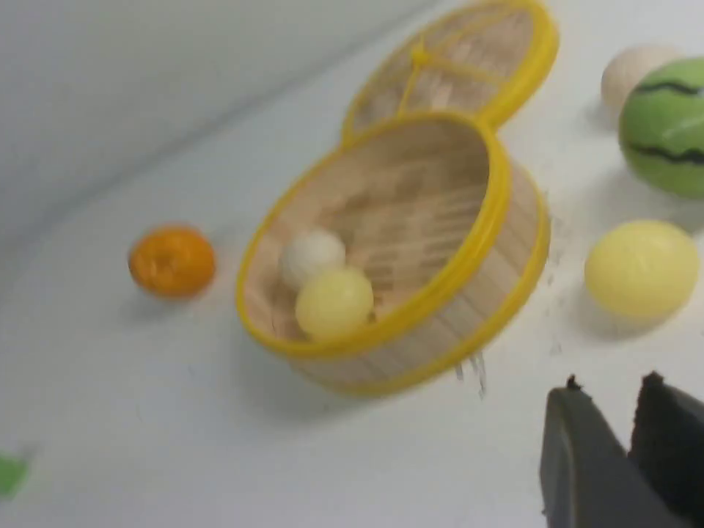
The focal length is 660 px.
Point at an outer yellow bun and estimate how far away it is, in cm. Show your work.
Location: (642, 266)
Edges: (625, 316), (659, 222)
Size in pixels = sqrt((659 - 625)^2 + (316 - 222)^2) = 100 px
Physical size: about 4.9 cm
Distance from the camera = focal length * physical size / size in pixels = 660 * 4.9 / 100 = 32.3 cm
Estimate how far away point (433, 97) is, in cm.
50.0
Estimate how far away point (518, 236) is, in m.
0.372
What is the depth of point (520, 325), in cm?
37.9
